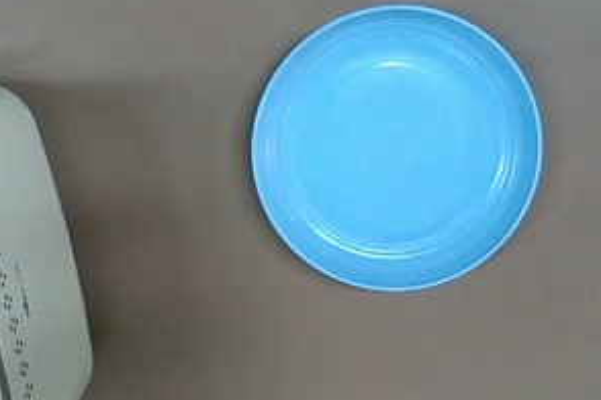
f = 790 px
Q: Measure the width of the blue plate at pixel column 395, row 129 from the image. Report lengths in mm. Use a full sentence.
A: In reality, the blue plate at pixel column 395, row 129 is 200 mm wide.
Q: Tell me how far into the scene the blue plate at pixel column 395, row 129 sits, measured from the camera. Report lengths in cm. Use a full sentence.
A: The distance from the camera to the blue plate at pixel column 395, row 129 is 55.7 cm.
